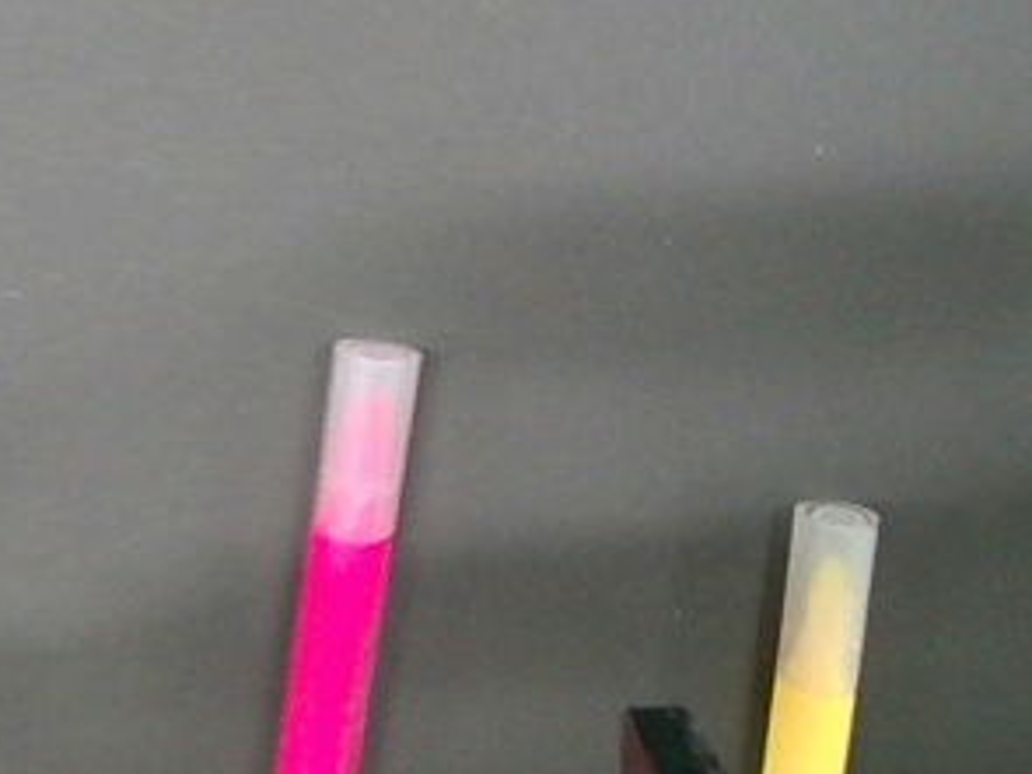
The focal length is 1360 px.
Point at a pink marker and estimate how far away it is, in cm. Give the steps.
Position in the image: (341, 716)
Opposite edges: (287, 659), (377, 672)
Span in the image = √((377 - 287)² + (672 - 659)²) = 91 px
Actual span ≈ 1.8 cm
Distance from the camera = focal length × actual span / span in the image = 1360 × 1.8 / 91 = 26.9 cm
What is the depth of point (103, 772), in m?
0.28
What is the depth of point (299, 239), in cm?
25.3
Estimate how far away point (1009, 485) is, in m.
0.26
